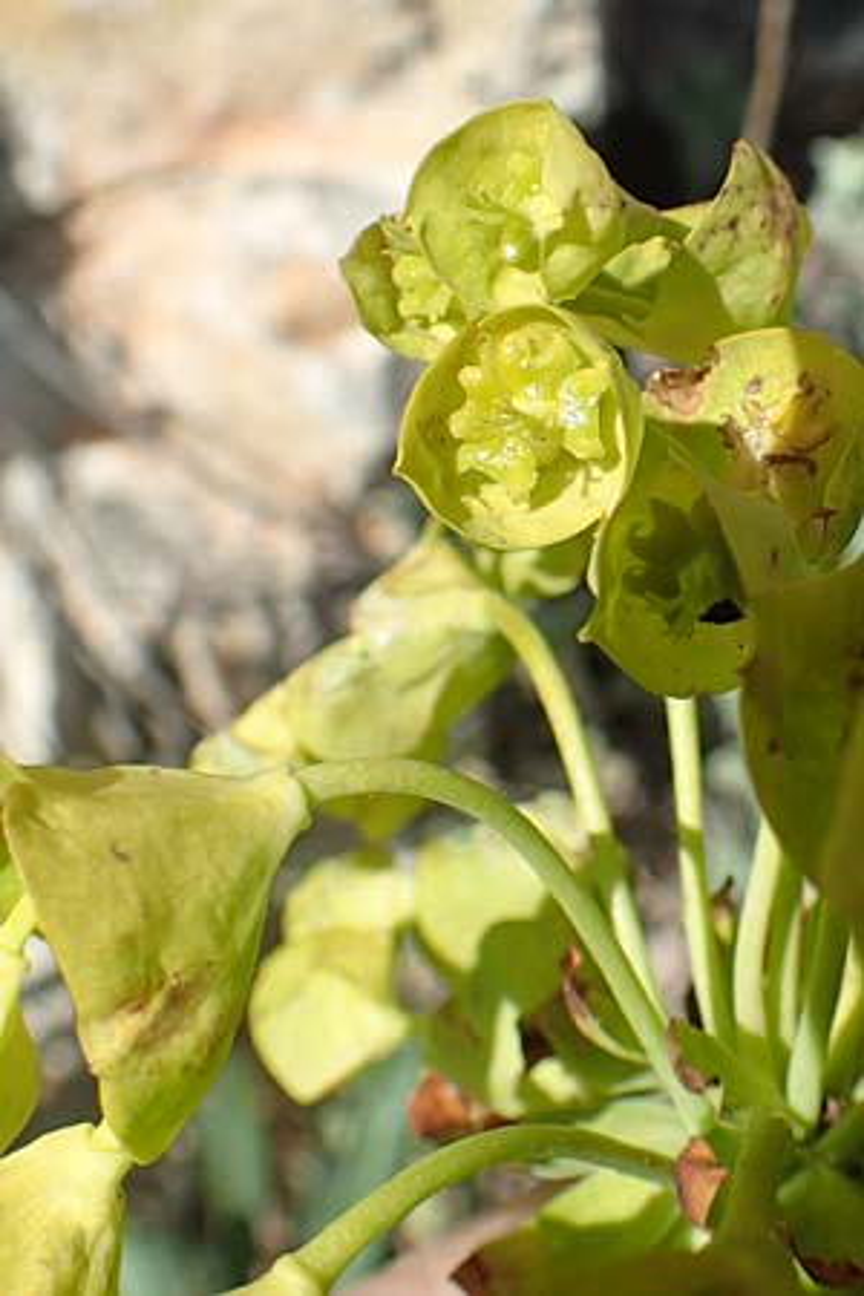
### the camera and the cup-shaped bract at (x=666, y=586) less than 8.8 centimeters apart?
No

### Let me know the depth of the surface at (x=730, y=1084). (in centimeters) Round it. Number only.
19

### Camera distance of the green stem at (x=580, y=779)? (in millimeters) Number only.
203

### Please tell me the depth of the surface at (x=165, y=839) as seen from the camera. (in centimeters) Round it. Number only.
17

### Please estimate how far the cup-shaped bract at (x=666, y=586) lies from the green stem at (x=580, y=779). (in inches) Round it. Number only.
1

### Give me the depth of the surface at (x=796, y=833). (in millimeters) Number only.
160

